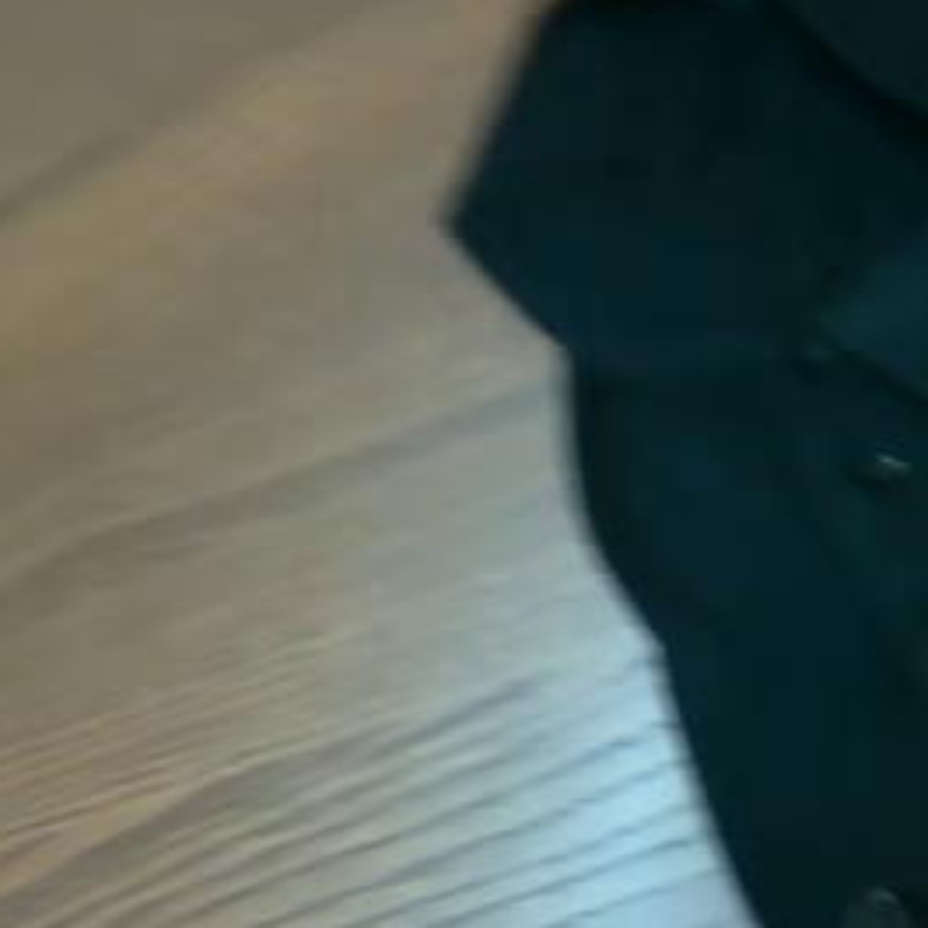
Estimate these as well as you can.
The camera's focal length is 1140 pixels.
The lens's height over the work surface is 342 millimeters.
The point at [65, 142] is 18 millimeters above the work surface.
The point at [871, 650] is 15 millimeters above the work surface.
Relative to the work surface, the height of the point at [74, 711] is 0 millimeters.
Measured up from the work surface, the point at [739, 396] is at 18 millimeters.
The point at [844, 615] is 16 millimeters above the work surface.
